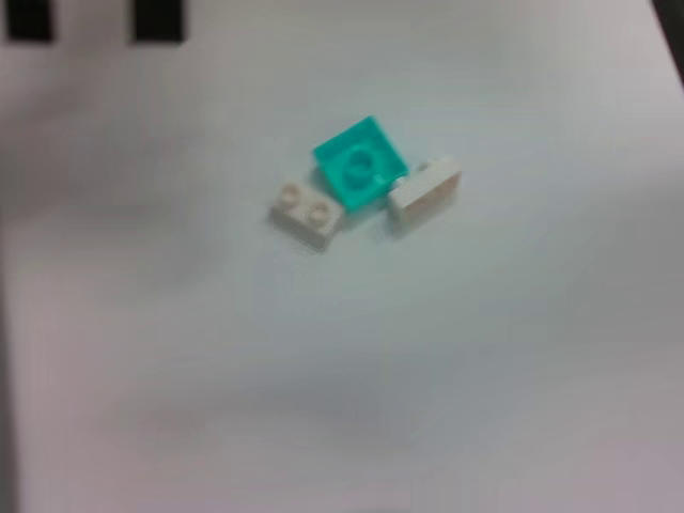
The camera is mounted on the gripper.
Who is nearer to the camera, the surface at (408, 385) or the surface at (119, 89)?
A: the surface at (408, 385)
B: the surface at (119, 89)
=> A: the surface at (408, 385)
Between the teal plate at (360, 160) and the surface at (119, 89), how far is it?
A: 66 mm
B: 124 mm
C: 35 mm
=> B: 124 mm
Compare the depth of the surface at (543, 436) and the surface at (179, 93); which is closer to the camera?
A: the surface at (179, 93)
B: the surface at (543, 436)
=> B: the surface at (543, 436)
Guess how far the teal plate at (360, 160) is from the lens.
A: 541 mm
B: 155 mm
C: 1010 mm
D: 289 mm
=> D: 289 mm
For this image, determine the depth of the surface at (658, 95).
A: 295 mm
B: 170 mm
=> A: 295 mm
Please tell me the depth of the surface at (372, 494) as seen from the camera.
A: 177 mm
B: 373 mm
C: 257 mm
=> C: 257 mm
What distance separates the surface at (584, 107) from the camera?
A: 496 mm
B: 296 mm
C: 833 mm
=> B: 296 mm
